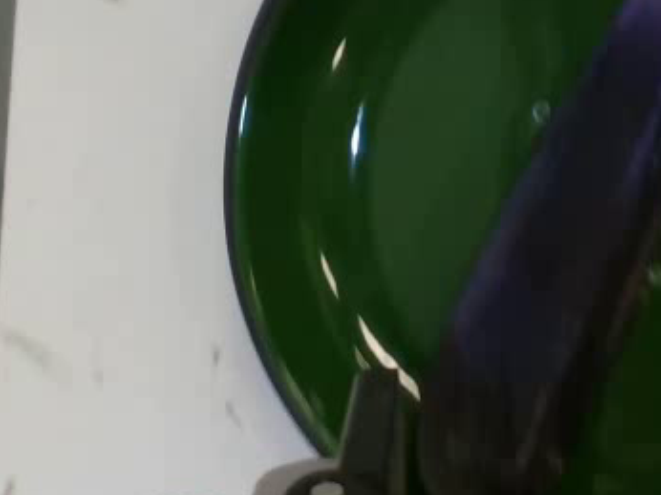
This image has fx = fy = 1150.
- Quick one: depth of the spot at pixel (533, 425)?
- 298 mm
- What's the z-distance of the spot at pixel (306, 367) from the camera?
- 344 mm
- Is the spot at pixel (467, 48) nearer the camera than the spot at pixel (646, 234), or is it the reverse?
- the spot at pixel (646, 234)
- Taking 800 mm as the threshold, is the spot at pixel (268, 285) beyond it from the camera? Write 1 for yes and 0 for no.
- 0
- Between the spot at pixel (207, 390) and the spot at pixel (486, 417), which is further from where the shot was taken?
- the spot at pixel (207, 390)
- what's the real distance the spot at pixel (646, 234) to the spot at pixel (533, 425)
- 58 mm
